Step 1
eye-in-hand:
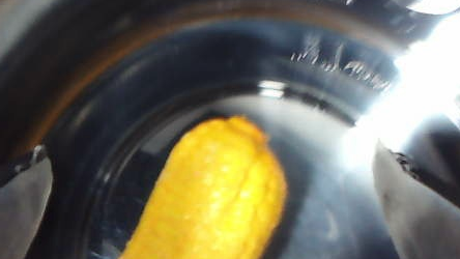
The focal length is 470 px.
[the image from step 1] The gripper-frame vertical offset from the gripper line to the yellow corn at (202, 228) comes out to 2.2 centimetres down.
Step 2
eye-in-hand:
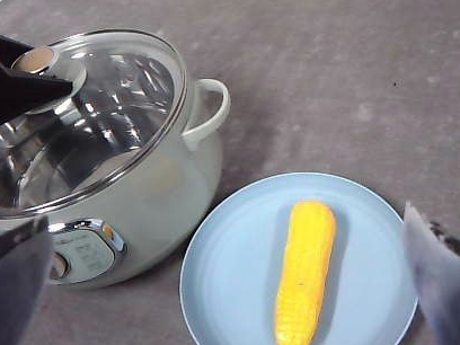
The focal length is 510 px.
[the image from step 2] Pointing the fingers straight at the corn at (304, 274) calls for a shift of 5.8 centimetres right and 17.8 centimetres down.
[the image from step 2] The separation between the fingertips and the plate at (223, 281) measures 33.4 centimetres.
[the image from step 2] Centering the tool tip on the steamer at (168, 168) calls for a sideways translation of 5.2 centimetres left.
